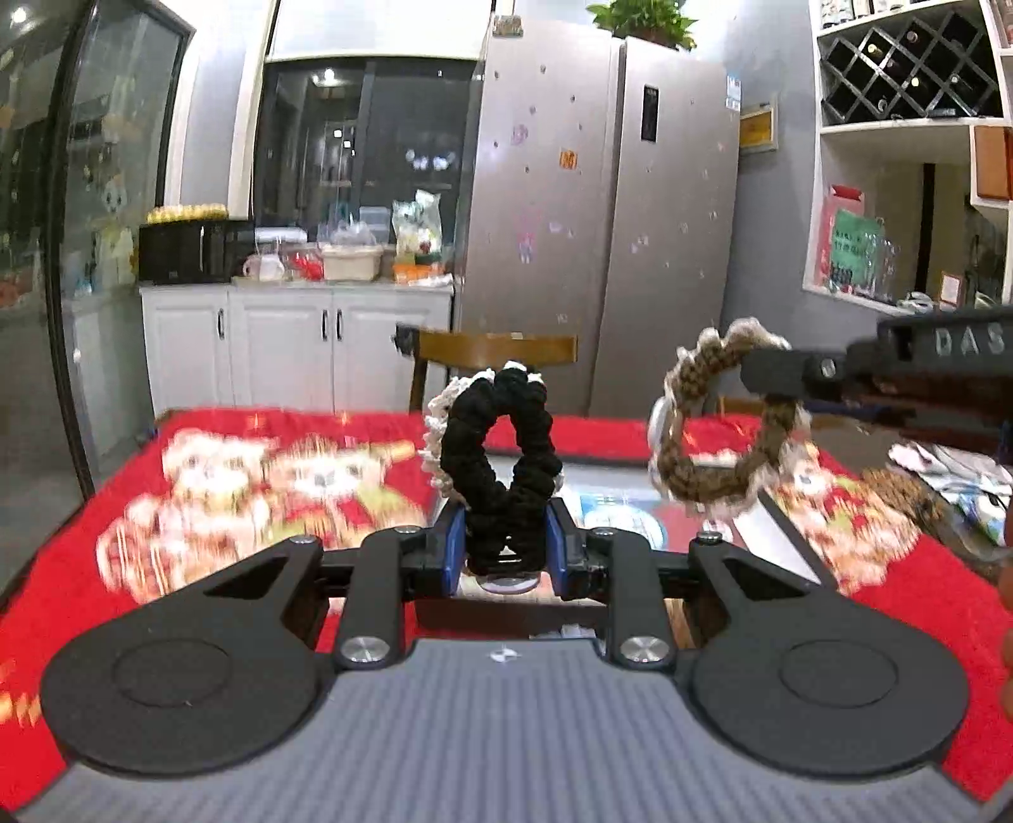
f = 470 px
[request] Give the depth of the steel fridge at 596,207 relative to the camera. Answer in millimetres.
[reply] 1375 millimetres
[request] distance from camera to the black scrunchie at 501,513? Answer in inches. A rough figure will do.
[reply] 5 inches
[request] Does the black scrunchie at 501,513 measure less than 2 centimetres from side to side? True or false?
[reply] false
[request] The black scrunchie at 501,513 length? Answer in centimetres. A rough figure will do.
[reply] 6 centimetres
